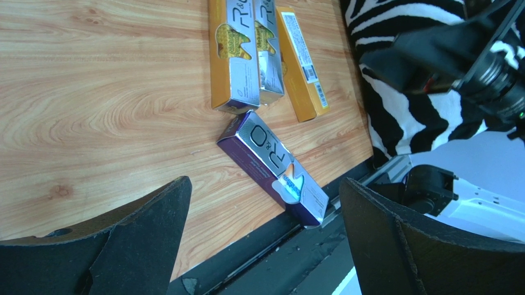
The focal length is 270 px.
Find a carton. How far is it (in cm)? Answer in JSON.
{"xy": [248, 141], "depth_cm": 31.4}
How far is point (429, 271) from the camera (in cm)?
6.9
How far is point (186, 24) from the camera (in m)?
0.34
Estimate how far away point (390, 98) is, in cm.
58.6
